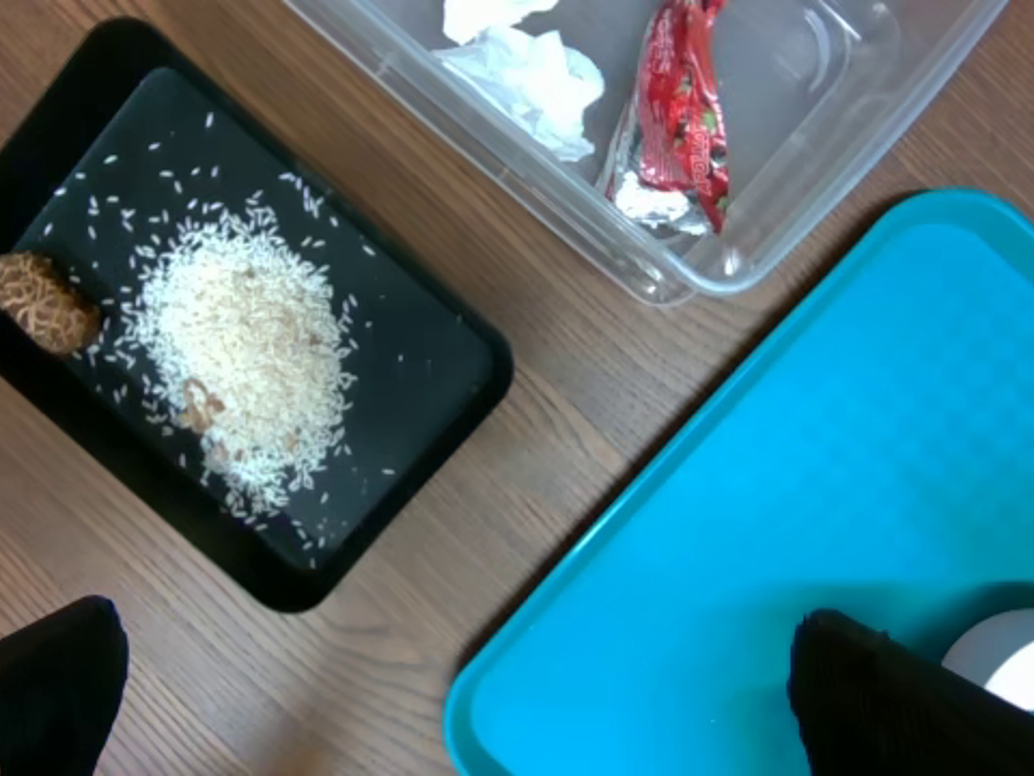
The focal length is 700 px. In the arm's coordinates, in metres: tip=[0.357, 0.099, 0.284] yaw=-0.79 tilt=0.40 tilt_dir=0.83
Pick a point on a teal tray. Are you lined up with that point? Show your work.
Teal tray: pixel (897, 483)
Spot straight below the gripper: (473, 421)
Error right in the picture ~ 0.230 m
Error up in the picture ~ -0.032 m
Picture right, in the arm's axes = (cos(yaw), sin(yaw)) = (cos(-0.79), sin(-0.79)) = (0.704, -0.710)
Picture up, in the arm's axes = (-sin(yaw), cos(yaw)) = (0.710, 0.704)
Move = error right * picture right + error up * picture up = 0.230 * (0.704, -0.710) + (-0.032) * (0.710, 0.704) = (0.139, -0.186) m
Target = tip + move = (0.357, 0.099) + (0.139, -0.186) = (0.496, -0.087) m
Length of the move = sqrt(0.139**2 + (-0.186)**2) = 0.232 m
Lined up (within 0.02 m)? 0.232 >= 0.02, so no
